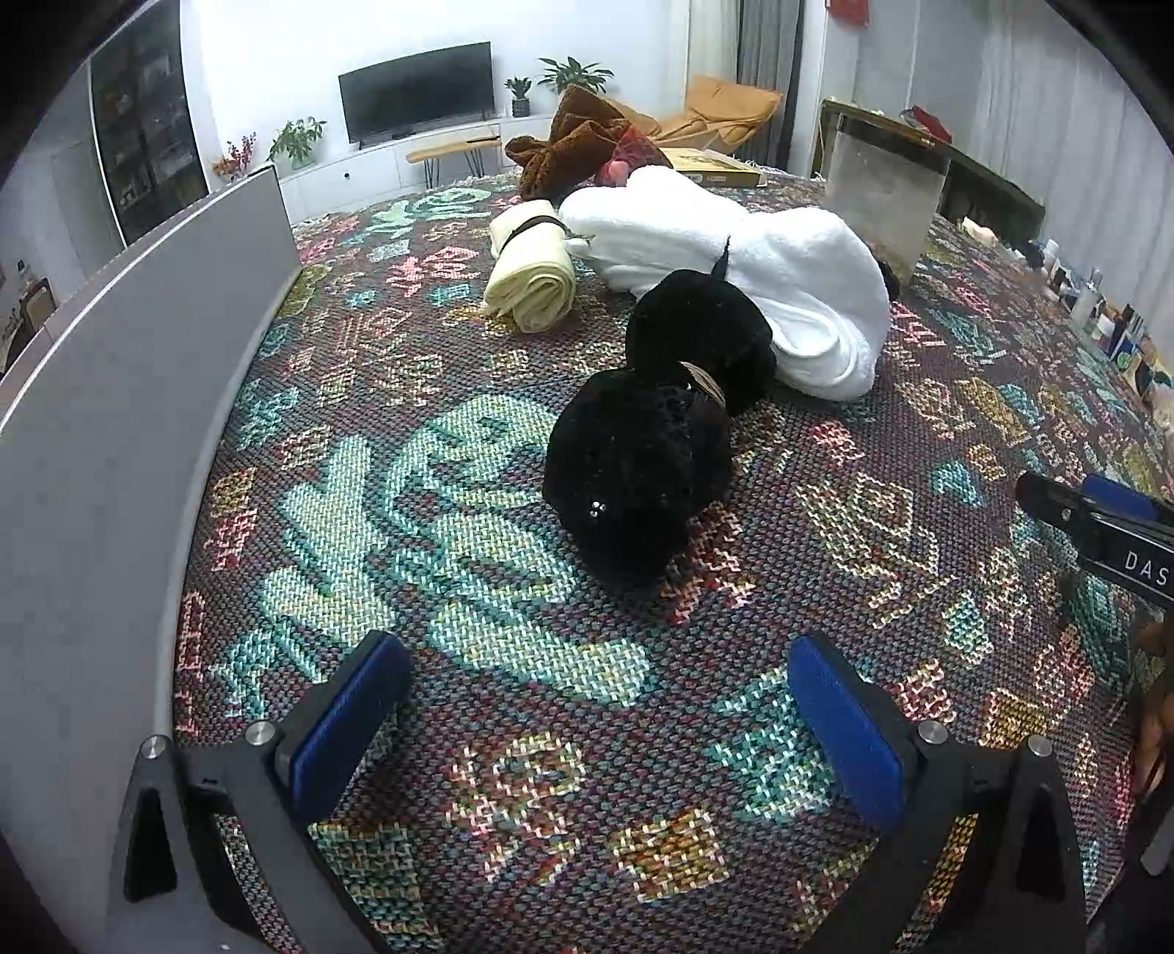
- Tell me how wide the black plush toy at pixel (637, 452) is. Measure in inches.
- 1.8 inches
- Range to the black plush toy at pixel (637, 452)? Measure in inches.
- 4.1 inches
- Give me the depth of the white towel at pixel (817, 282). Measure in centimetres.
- 13.5 centimetres
